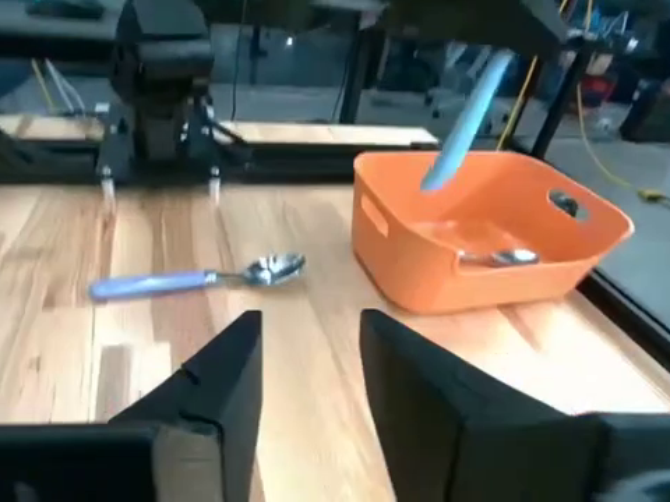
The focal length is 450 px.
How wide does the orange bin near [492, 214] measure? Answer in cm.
approx. 21.5 centimetres
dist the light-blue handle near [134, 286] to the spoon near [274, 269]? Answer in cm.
approx. 10.8 centimetres
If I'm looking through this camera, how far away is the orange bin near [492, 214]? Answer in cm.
approx. 46.2 centimetres
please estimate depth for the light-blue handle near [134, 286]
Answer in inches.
approx. 13.3 inches
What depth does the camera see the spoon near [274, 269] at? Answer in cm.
approx. 36.2 centimetres
